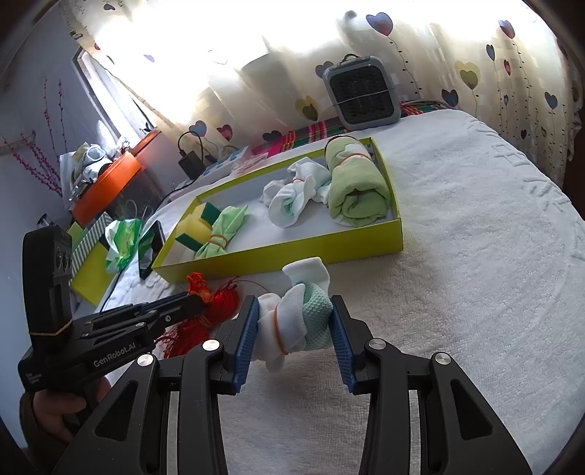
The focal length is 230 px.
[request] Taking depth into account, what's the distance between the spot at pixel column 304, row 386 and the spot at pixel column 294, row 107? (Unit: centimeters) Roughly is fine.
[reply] 55
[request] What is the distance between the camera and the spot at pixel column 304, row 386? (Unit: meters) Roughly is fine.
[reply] 0.12
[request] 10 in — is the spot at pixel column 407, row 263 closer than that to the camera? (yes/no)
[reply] Yes.
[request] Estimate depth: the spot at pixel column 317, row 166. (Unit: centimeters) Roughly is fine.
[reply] 24
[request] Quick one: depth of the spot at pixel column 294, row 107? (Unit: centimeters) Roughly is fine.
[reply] 47
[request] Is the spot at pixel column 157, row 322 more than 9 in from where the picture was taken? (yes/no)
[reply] No.
